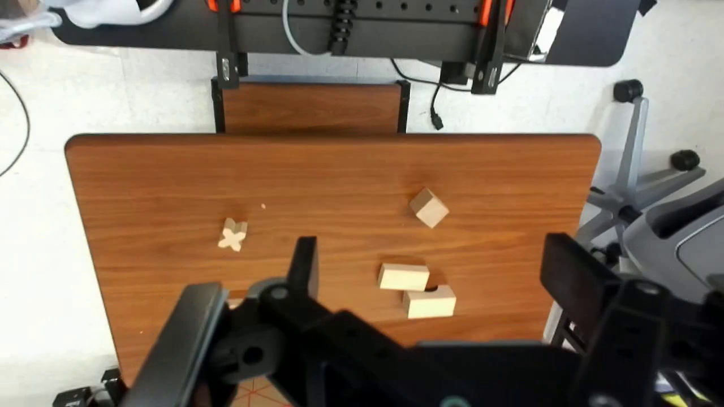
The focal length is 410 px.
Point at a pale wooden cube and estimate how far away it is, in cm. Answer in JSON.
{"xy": [428, 208], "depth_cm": 47.2}
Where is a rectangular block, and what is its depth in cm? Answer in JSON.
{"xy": [403, 277], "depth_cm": 52.6}
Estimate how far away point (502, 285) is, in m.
0.573
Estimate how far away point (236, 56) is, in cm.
39.8
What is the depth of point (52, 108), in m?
1.098
